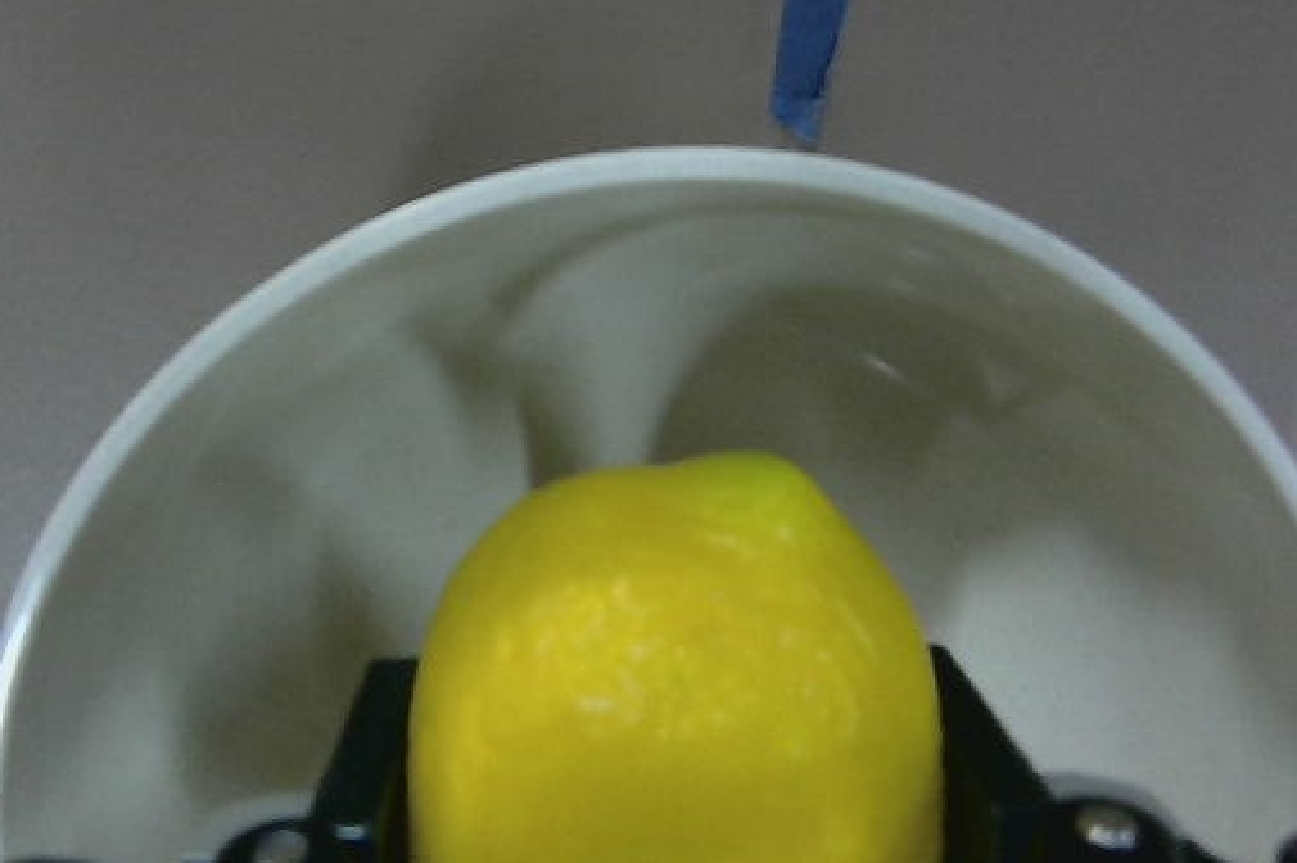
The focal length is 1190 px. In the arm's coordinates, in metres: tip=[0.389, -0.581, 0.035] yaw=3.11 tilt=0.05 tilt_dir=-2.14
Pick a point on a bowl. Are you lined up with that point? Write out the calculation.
Bowl: at (1092, 517)
Going straight down, the gripper lands at: (653, 709)
Gap right in the picture ≈ 0.073 m
Gap up in the picture ≈ 0.016 m
Picture right, in the arm's axes = (cos(yaw), sin(yaw)) = (cos(3.11), sin(3.11)) = (-1.000, 0.032)
Picture up, in the arm's axes = (-sin(yaw), cos(yaw)) = (-0.032, -1.000)
Move = gap right × picture right + gap up × picture up = 0.073 × (-1.000, 0.032) + 0.016 × (-0.032, -1.000) = (-0.074, -0.014) m
Goal = tip + move = (0.389, -0.581) + (-0.074, -0.014) = (0.315, -0.595) m
Length of the move = √((-0.074)² + (-0.014)²) = 0.075 m
Lined up (within 0.02 m)? 0.075 ≥ 0.02, so no
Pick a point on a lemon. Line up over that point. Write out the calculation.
Lemon: at (676, 697)
Going straight down, the gripper lands at: (653, 709)
Gap right in the picture ≈ -0.001 m
Gap up in the picture ≈ 0.018 m
Picture right, in the arm's axes = (cos(yaw), sin(yaw)) = (cos(3.11), sin(3.11)) = (-1.000, 0.032)
Picture up, in the arm's axes = (-sin(yaw), cos(yaw)) = (-0.032, -1.000)
Move = gap right × picture right + gap up × picture up = -0.001 × (-1.000, 0.032) + 0.018 × (-0.032, -1.000) = (0.000, -0.018) m
Goal = tip + move = (0.389, -0.581) + (0.000, -0.018) = (0.389, -0.599) m
Length of the move = √(0.000² + (-0.018)²) = 0.018 m
Already lined up (within 0.02 m)? 0.018 < 0.02, so yes
